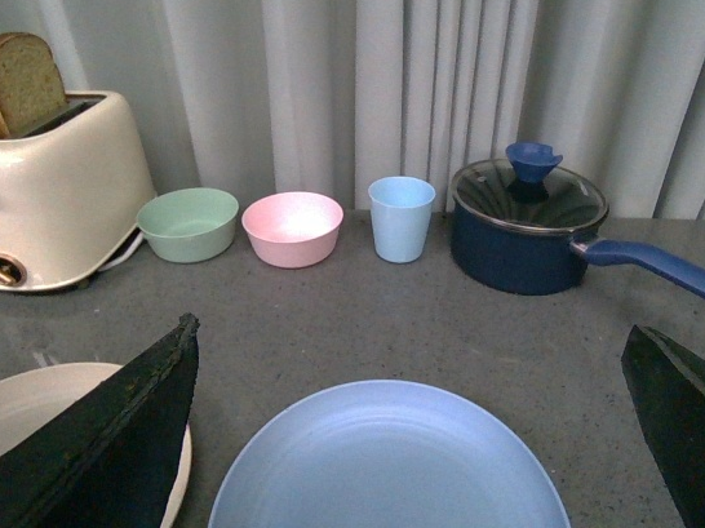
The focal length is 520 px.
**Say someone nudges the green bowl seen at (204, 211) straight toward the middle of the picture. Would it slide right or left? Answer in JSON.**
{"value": "right"}

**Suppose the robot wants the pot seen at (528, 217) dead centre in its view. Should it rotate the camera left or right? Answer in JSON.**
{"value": "right"}

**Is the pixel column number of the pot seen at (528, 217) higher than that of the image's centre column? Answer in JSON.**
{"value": "yes"}

